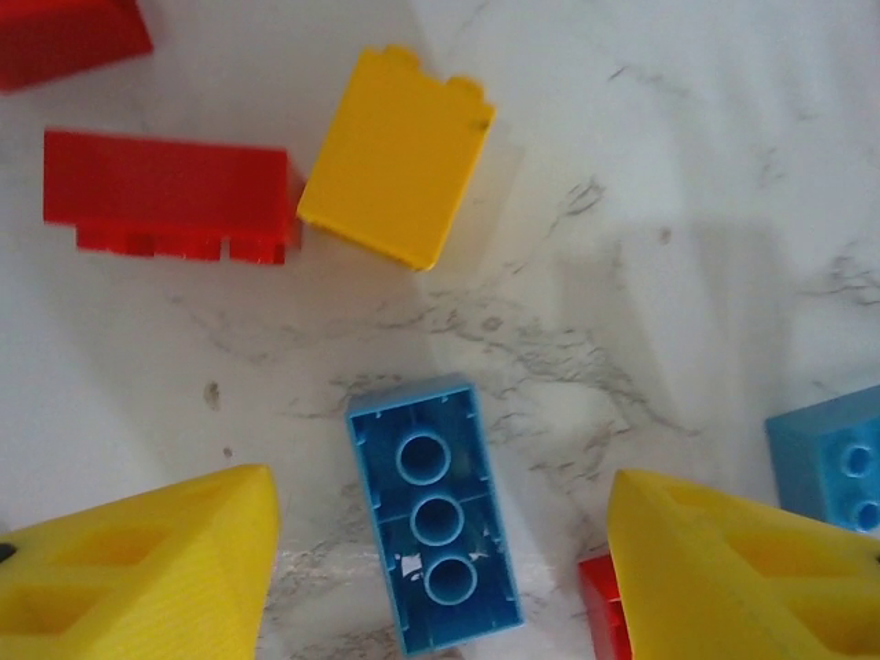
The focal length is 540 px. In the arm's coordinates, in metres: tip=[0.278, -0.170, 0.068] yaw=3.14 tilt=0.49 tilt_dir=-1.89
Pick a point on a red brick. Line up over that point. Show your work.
Red brick: at (168, 195)
Spot straight below the gripper: (421, 443)
Offset right in the image ≈ -0.053 m
Offset up in the image ≈ 0.056 m
Image right, in the arm's axes = (cos(yaw), sin(yaw)) = (cos(3.14), sin(3.14)) = (-1.000, 0.002)
Image up, in the arm's axes = (-sin(yaw), cos(yaw)) = (-0.002, -1.000)
Move = offset right * image right + offset up * image up = -0.053 * (-1.000, 0.002) + 0.056 * (-0.002, -1.000) = (0.053, -0.056) m
New position = tip + move = (0.278, -0.170) + (0.053, -0.056) = (0.331, -0.226) m
Length of the move = sqrt(0.053^2 + (-0.056)^2) = 0.077 m
Lined up before moving (within 0.02 m)? 0.077 >= 0.02, so no
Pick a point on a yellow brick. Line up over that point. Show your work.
Yellow brick: at (396, 156)
Spot straight below the gripper: (421, 443)
Offset right in the image ≈ -0.006 m
Offset up in the image ≈ 0.065 m
Image right, in the arm's axes = (cos(yaw), sin(yaw)) = (cos(3.14), sin(3.14)) = (-1.000, 0.002)
Image up, in the arm's axes = (-sin(yaw), cos(yaw)) = (-0.002, -1.000)
Move = offset right * image right + offset up * image up = -0.006 * (-1.000, 0.002) + 0.065 * (-0.002, -1.000) = (0.006, -0.065) m
New position = tip + move = (0.278, -0.170) + (0.006, -0.065) = (0.284, -0.235) m
Length of the move = sqrt(0.006^2 + (-0.065)^2) = 0.065 m
Lined up before moving (within 0.02 m)? 0.065 >= 0.02, so no
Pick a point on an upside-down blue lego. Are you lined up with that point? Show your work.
Upside-down blue lego: at (435, 516)
Spot straight below the gripper: (421, 443)
Offset right in the image ≈ 0.004 m
Offset up in the image ≈ -0.020 m
Image right, in the arm's axes = (cos(yaw), sin(yaw)) = (cos(3.14), sin(3.14)) = (-1.000, 0.002)
Image up, in the arm's axes = (-sin(yaw), cos(yaw)) = (-0.002, -1.000)
Move = offset right * image right + offset up * image up = 0.004 * (-1.000, 0.002) + (-0.020) * (-0.002, -1.000) = (-0.004, 0.020) m
New position = tip + move = (0.278, -0.170) + (-0.004, 0.020) = (0.274, -0.150) m
Length of the move = sqrt((-0.004)^2 + 0.020^2) = 0.02040 m
Lined up (within 0.02 m)? 0.02040 >= 0.02, so no
